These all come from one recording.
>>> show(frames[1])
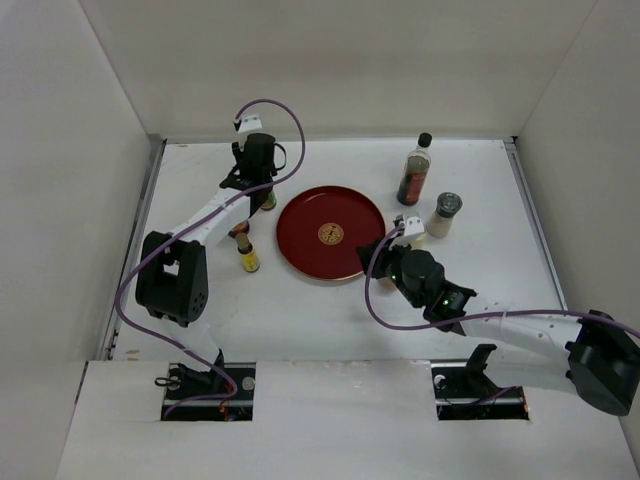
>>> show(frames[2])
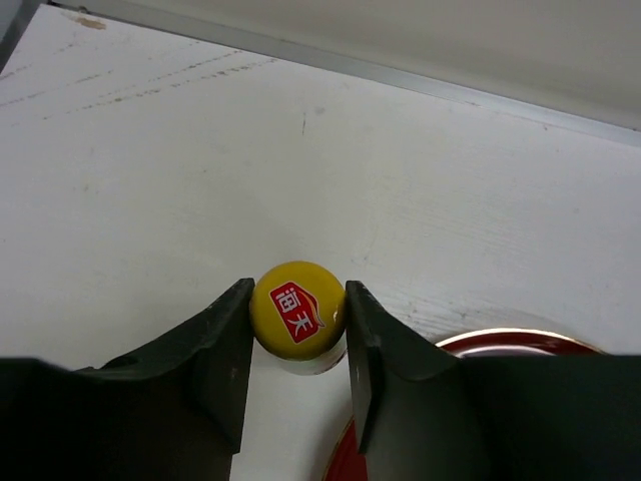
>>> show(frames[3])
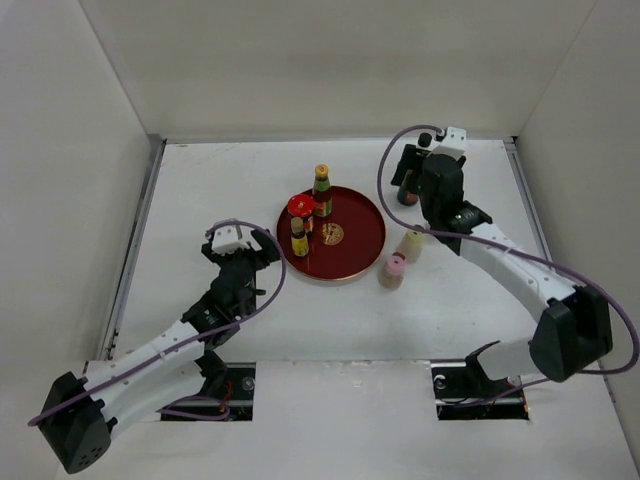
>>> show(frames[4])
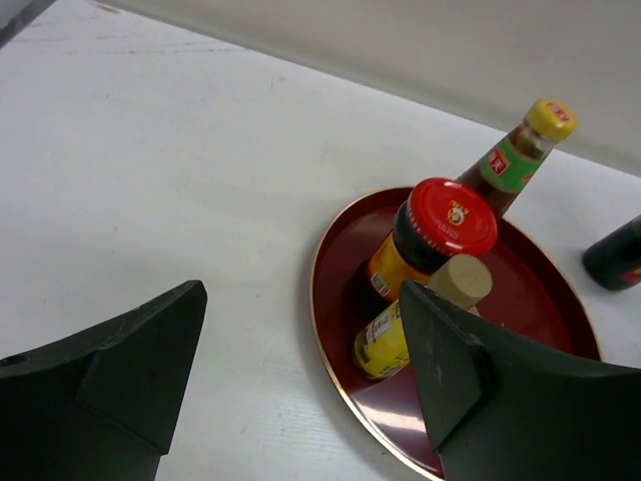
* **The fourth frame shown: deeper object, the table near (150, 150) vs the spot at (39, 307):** the table near (150, 150)
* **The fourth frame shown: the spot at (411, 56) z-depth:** 0.56 metres
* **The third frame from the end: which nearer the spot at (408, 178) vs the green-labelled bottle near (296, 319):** the green-labelled bottle near (296, 319)
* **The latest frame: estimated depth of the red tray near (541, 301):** 0.43 metres
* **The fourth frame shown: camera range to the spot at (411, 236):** 0.27 metres
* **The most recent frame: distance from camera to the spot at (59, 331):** 0.29 metres
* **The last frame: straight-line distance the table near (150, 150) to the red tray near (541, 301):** 0.45 metres
